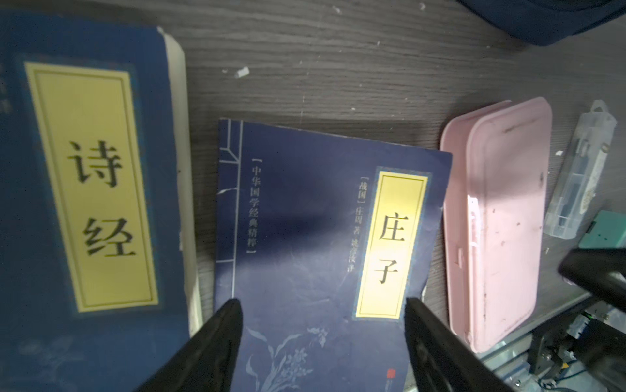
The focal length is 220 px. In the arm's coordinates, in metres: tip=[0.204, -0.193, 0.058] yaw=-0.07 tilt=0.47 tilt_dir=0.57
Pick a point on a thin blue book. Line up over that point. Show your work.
Thin blue book: pixel (305, 238)
Where the gripper would land: (293, 268)
Error right in the picture ~ 0.007 m
Error up in the picture ~ 0.018 m
Picture right, in the arm's axes = (cos(yaw), sin(yaw)) = (cos(-0.07), sin(-0.07)) = (0.998, -0.070)
Picture up, in the arm's axes = (-sin(yaw), cos(yaw)) = (0.070, 0.998)
Move = error right * picture right + error up * picture up = 0.007 * (0.998, -0.070) + 0.018 * (0.070, 0.998) = (0.008, 0.017) m
Goal = tip + move = (0.204, -0.193) + (0.008, 0.017) = (0.212, -0.176) m
Distance to move = sqrt(0.008**2 + 0.017**2) = 0.019 m
Lined up before moving (within 0.02 m)? 0.019 < 0.02, so yes
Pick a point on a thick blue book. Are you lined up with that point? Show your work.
Thick blue book: pixel (85, 187)
Where the gripper would land: (293, 268)
Error right in the picture ~ -0.083 m
Error up in the picture ~ 0.052 m
Picture right, in the arm's axes = (cos(yaw), sin(yaw)) = (cos(-0.07), sin(-0.07)) = (0.998, -0.070)
Picture up, in the arm's axes = (-sin(yaw), cos(yaw)) = (0.070, 0.998)
Move = error right * picture right + error up * picture up = -0.083 * (0.998, -0.070) + 0.052 * (0.070, 0.998) = (-0.079, 0.058) m
Goal = tip + move = (0.204, -0.193) + (-0.079, 0.058) = (0.125, -0.135) m
Distance to move = sqrt((-0.079)**2 + 0.058**2) = 0.098 m
Lined up (within 0.02 m)? 0.098 >= 0.02, so no
